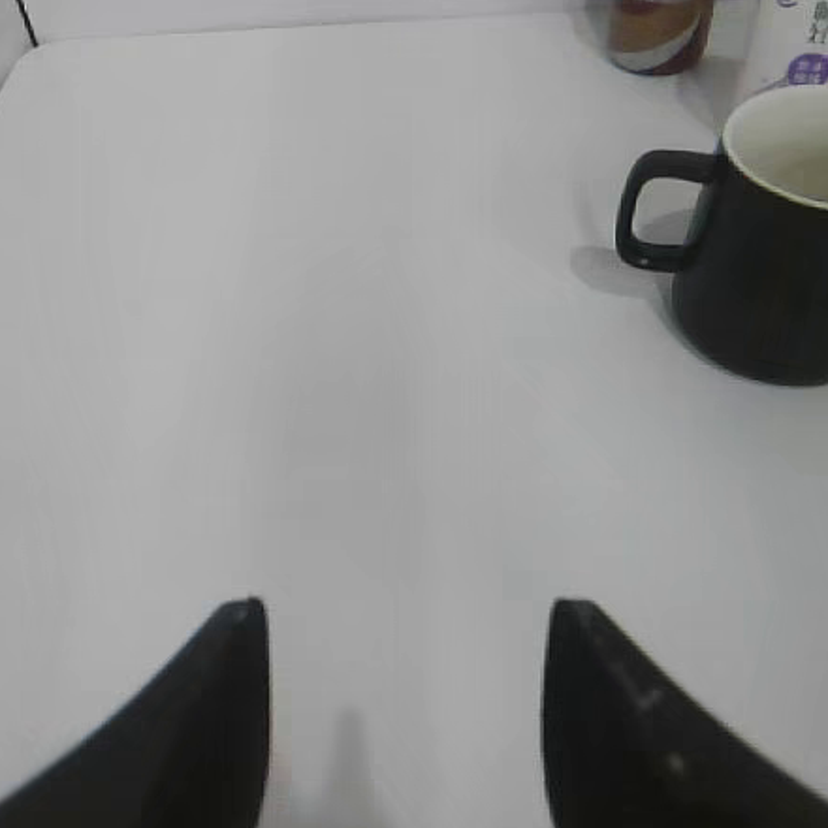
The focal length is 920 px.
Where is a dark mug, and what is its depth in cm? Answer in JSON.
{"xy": [798, 260], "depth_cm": 33.8}
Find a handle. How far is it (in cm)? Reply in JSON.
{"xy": [680, 166], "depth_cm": 36.6}
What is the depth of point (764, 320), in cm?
36.0
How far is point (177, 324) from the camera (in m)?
0.427
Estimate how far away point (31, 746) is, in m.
0.297
